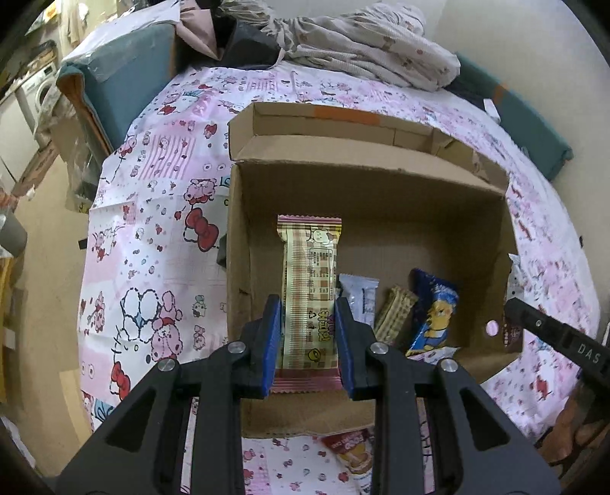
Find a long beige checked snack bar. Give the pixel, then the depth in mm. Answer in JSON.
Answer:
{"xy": [310, 266], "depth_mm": 123}

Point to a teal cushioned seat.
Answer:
(126, 83)

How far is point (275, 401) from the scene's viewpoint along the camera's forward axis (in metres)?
0.160

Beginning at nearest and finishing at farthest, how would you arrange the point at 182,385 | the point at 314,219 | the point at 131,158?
the point at 182,385 → the point at 314,219 → the point at 131,158

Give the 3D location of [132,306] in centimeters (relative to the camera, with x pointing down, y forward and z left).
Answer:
(7.1, 20.7, 19.9)

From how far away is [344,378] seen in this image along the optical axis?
0.075 m

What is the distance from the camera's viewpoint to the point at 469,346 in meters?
0.233

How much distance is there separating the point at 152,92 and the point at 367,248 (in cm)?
61.9

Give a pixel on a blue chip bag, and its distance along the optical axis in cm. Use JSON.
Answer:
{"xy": [432, 312], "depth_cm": 21.4}

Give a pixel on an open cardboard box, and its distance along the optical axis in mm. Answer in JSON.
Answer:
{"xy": [381, 178], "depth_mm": 175}

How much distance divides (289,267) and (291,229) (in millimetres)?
22

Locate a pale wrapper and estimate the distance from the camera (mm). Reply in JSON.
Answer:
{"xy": [360, 293], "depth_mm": 230}

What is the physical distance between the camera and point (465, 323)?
0.244 m

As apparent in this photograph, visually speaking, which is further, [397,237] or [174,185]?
[174,185]

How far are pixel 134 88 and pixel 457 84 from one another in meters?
1.332

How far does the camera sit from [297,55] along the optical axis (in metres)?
0.670

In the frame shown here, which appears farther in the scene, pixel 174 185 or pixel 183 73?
pixel 183 73

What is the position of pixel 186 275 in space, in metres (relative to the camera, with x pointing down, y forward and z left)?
(0.036, 0.240, 0.136)

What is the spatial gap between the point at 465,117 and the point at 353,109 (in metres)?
0.745

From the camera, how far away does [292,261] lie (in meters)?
0.124

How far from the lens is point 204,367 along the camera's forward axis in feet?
0.235

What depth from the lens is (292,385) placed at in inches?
4.04

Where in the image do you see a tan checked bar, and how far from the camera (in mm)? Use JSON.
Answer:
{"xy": [394, 312], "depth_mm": 229}
